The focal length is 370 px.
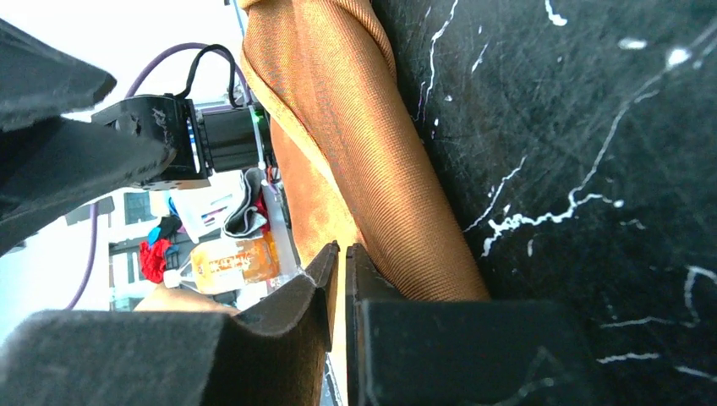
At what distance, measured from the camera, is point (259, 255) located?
688mm

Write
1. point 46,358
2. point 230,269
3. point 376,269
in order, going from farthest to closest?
point 230,269 > point 376,269 > point 46,358

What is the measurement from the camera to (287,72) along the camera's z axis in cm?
14.2

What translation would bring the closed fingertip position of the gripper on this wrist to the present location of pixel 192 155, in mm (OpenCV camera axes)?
(-148, -66, 193)

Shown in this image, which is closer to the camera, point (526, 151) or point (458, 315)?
point (458, 315)

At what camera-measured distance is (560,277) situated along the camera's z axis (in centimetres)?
6.2

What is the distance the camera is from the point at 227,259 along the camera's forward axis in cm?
67.1

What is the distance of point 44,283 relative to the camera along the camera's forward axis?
6.093ft

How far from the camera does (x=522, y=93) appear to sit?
0.062m

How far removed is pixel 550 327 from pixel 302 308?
0.057 metres

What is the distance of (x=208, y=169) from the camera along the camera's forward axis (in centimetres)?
35.9

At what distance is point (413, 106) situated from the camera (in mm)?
98

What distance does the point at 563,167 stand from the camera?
0.057 metres

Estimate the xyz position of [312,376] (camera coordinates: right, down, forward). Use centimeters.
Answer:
(-1.1, 4.0, 8.6)

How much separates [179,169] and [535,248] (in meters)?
0.328

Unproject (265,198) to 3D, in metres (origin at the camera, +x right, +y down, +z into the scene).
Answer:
(-0.165, -0.015, 0.648)

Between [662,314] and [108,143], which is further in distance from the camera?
[108,143]

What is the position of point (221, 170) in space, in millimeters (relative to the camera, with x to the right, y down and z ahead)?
(-137, -36, 365)

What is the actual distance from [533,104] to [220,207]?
756 mm

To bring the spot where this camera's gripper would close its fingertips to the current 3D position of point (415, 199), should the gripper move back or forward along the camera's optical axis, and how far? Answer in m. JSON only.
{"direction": "back", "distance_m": 0.061}

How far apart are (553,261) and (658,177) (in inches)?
0.89

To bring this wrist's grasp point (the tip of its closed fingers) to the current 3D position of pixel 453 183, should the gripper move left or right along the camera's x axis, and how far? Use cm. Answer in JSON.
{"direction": "right", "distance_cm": 3.0}

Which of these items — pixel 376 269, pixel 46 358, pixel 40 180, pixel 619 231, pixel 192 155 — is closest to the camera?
pixel 46 358

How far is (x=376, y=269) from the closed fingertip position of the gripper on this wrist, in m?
0.043

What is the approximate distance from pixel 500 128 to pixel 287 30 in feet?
0.323

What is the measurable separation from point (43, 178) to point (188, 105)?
0.208 meters
